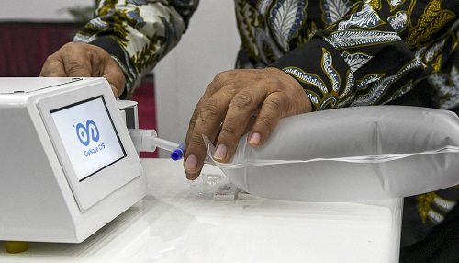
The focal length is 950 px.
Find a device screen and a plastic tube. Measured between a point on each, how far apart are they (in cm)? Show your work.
Device screen: pixel (88, 136), depth ~ 110.0 cm
Plastic tube: pixel (150, 141), depth ~ 128.1 cm
Difference across the image ~ 5.7 cm
Depth difference = 128.1 - 110.0 = 18.1 cm
Total distance = sqrt(difference across the image**2 + depth difference**2) = sqrt(5.7**2 + 18.1**2) = 19.0 cm
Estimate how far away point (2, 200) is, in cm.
102.9
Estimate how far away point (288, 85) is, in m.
1.214
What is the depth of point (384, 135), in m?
1.124
